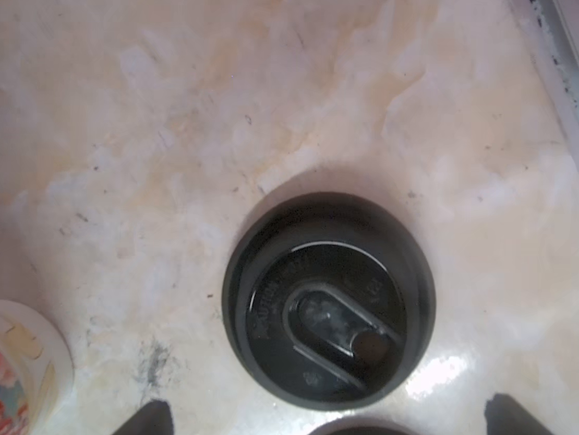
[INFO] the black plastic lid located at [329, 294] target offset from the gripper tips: right 0.001 m, then up 0.006 m, then forward 0.049 m
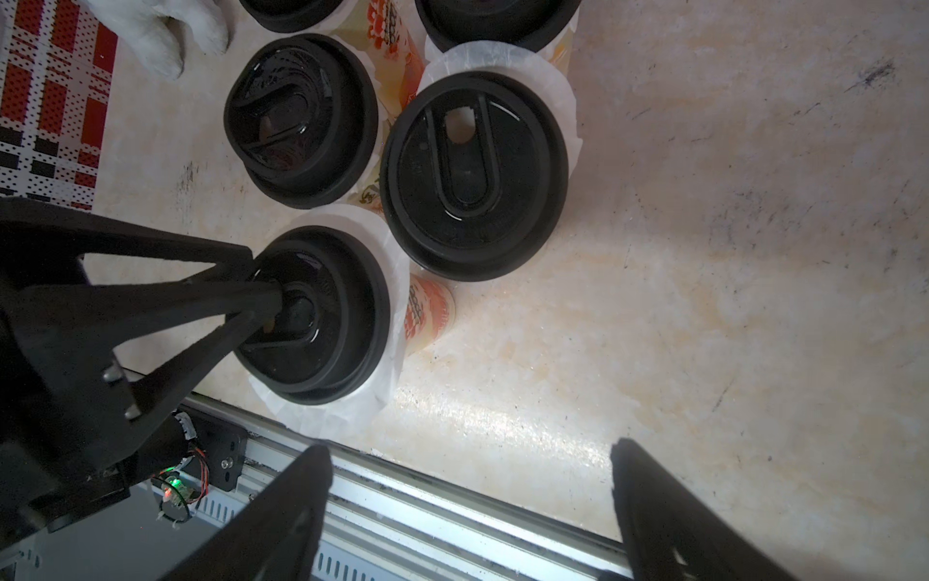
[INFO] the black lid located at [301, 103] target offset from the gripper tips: left 0.093 m, then up 0.091 m, then forward 0.138 m
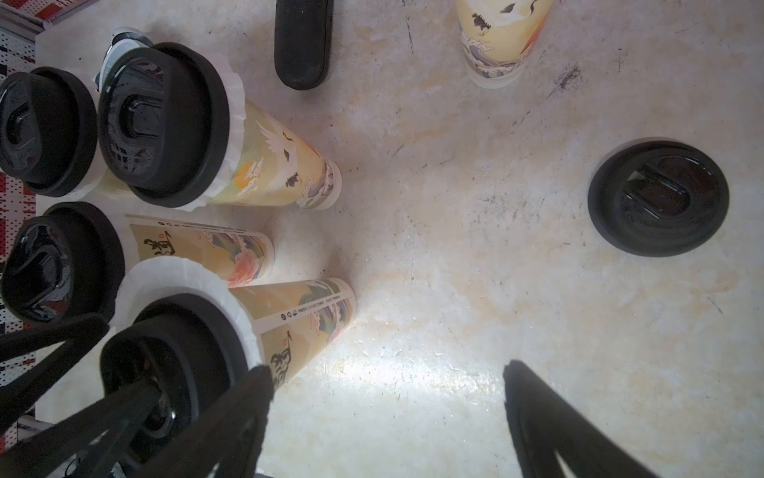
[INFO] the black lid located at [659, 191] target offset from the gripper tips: right 0.219 m, then up 0.021 m, then forward 0.145 m
